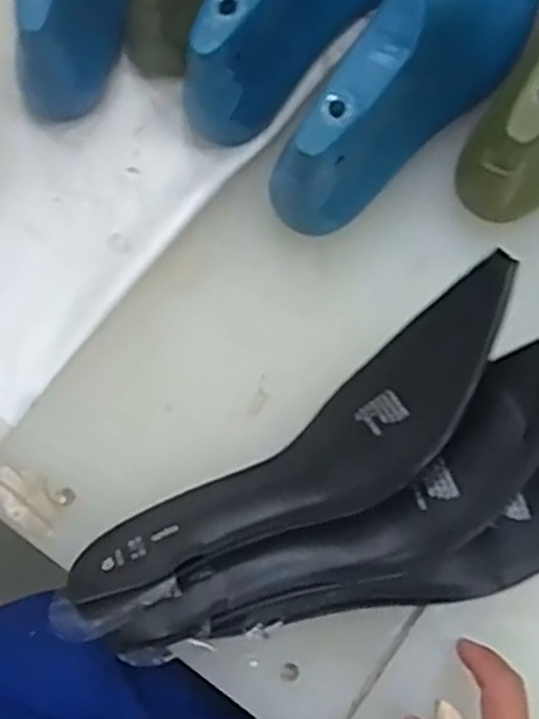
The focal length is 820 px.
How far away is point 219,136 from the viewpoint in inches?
20.25

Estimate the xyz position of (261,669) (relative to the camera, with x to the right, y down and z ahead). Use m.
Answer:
(-0.004, 0.167, 0.434)

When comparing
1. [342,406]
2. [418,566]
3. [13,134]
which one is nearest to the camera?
[418,566]

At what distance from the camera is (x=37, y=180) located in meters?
0.513

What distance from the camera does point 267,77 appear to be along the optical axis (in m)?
0.510

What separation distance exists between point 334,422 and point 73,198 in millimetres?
214

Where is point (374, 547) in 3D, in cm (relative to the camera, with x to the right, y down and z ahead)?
(5.3, 9.5, 41.5)

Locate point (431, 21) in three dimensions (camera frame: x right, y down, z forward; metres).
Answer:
(0.084, -0.176, 0.451)

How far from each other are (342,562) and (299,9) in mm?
322

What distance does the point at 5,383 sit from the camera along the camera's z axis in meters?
0.471

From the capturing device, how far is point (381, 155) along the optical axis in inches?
19.16

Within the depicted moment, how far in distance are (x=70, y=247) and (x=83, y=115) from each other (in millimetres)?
93

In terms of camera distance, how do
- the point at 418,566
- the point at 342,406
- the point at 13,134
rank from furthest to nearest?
the point at 13,134 > the point at 342,406 > the point at 418,566

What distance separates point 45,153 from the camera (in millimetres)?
520

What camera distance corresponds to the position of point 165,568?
1.326 feet

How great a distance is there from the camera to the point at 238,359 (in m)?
0.491

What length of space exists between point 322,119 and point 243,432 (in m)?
0.177

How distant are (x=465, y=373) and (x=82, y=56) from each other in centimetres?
29.5

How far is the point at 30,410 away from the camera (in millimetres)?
469

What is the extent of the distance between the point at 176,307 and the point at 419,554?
0.202 m

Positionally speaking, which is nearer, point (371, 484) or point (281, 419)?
point (371, 484)

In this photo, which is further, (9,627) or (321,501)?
(9,627)
